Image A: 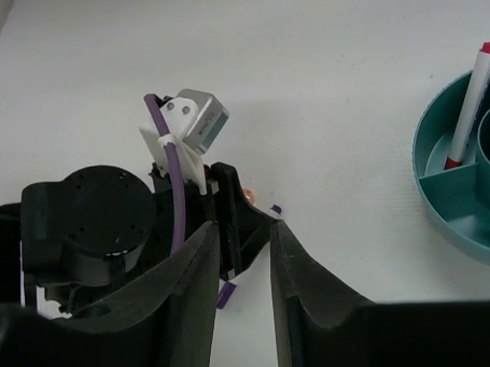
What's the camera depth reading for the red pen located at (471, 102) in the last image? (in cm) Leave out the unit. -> 30.8
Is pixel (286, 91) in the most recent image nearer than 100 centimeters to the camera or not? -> yes
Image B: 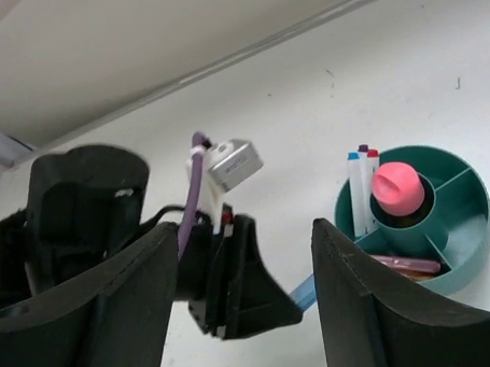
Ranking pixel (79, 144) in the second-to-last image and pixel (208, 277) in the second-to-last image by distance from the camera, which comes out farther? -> pixel (79, 144) in the second-to-last image
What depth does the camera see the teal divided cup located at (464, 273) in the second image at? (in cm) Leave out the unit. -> 38.6
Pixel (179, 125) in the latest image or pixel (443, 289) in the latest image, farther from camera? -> pixel (179, 125) in the latest image
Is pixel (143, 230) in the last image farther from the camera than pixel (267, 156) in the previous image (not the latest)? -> no
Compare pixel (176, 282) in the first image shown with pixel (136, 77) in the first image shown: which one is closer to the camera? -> pixel (176, 282) in the first image shown
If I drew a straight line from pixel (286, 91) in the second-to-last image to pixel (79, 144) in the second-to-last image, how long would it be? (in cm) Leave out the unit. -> 32.6
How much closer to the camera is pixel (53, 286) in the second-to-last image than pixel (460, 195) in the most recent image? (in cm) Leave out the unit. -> 14.8
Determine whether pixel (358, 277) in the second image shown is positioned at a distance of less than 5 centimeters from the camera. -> no
